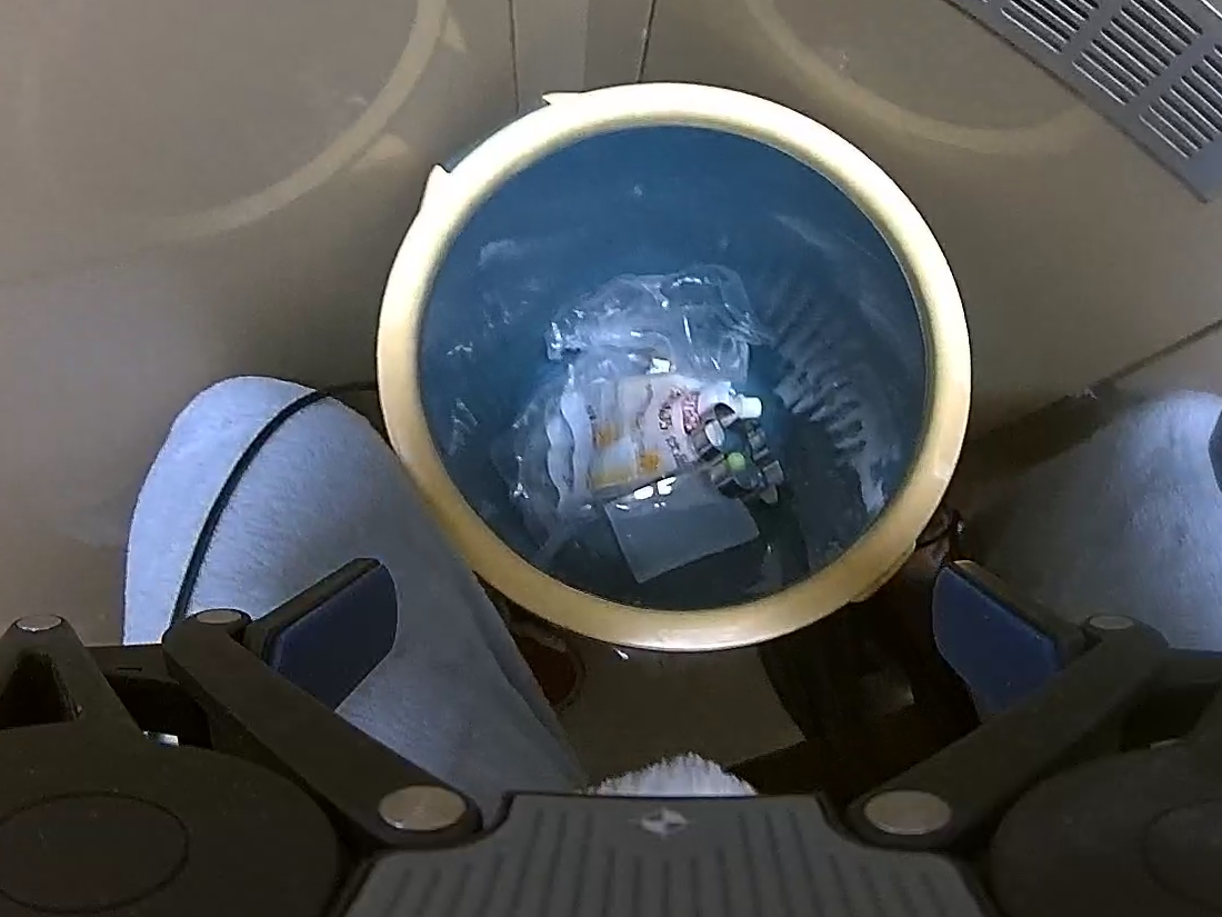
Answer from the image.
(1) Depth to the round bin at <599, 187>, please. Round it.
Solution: 0.46 meters
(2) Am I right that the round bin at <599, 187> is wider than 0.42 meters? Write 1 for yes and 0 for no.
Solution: 0
